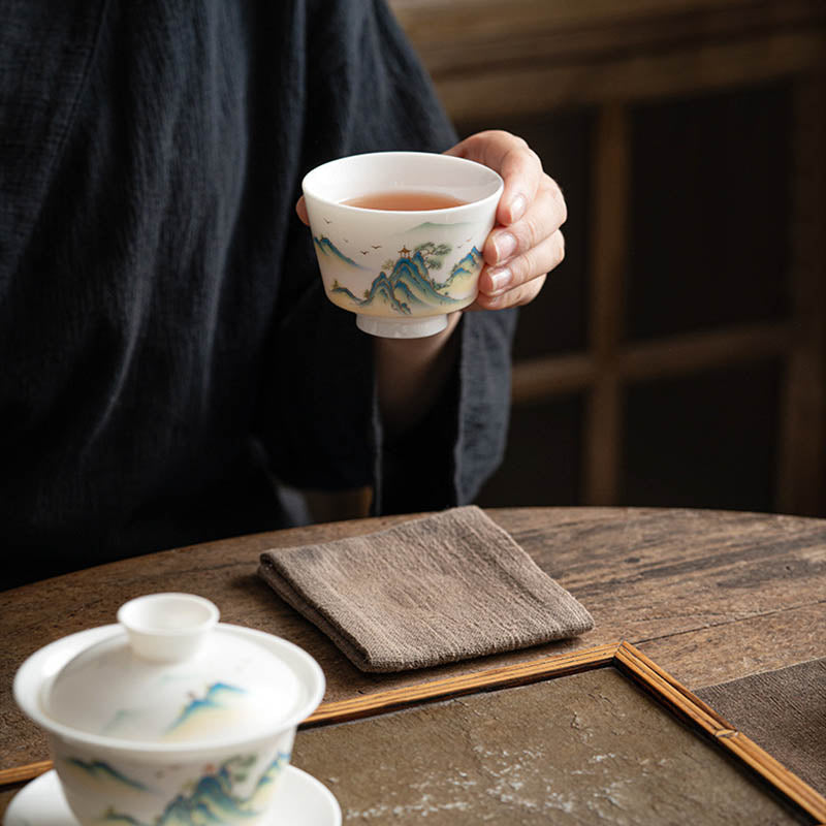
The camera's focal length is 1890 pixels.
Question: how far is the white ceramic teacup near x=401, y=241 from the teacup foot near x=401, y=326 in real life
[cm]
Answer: approx. 5.3 cm

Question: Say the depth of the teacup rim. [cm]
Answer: approx. 73.9 cm

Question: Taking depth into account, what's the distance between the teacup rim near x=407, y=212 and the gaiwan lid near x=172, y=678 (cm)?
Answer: approx. 23.6 cm

